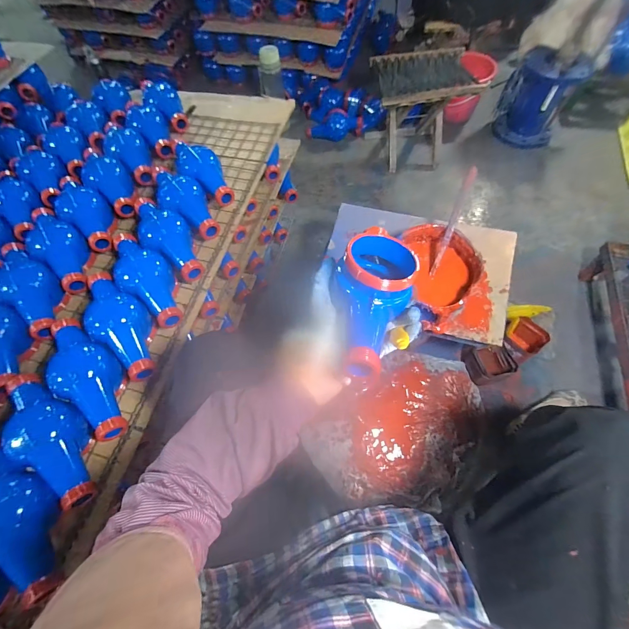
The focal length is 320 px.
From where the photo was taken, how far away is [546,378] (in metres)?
0.80

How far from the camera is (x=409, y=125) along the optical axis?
4.079ft

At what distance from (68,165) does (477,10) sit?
1407 mm

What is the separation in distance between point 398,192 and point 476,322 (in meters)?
0.65

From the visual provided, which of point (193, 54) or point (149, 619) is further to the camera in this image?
point (193, 54)

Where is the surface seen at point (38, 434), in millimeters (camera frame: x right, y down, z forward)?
(-380, 165, 443)

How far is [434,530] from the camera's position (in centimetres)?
43.7

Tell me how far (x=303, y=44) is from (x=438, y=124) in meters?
0.63

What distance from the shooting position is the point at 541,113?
1066 mm

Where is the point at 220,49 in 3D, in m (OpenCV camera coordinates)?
(-0.393, -1.110, 1.346)

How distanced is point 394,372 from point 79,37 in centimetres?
196.7

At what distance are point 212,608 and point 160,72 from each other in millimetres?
1835

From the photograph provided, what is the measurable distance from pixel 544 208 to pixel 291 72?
109.1cm

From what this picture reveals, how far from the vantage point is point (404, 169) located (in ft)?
3.78

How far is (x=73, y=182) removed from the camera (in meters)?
0.70

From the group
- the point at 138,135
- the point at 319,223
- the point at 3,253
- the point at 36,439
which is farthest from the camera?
the point at 319,223

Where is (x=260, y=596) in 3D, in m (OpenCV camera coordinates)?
(-0.058, 0.300, 0.342)

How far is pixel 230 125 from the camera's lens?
2.810 feet

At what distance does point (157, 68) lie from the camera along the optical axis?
141.7cm

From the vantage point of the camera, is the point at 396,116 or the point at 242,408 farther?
the point at 396,116

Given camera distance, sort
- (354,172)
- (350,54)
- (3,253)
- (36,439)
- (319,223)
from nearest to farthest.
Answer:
(36,439), (3,253), (319,223), (354,172), (350,54)

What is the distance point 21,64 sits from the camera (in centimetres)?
85.1

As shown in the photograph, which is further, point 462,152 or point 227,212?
point 462,152
